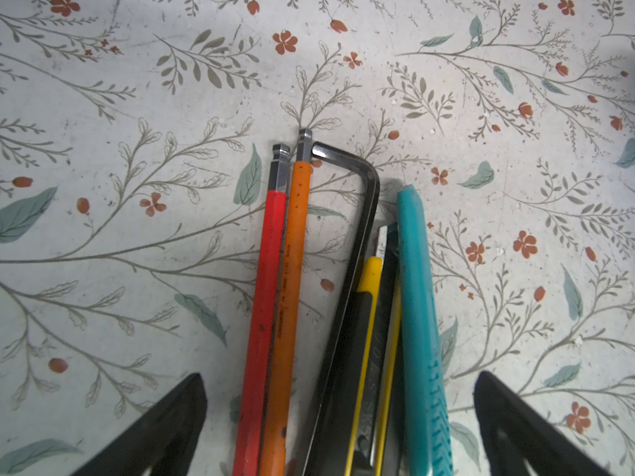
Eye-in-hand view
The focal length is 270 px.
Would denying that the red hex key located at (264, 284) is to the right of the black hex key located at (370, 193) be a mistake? no
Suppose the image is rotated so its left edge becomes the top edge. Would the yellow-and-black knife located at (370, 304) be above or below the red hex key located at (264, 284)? below
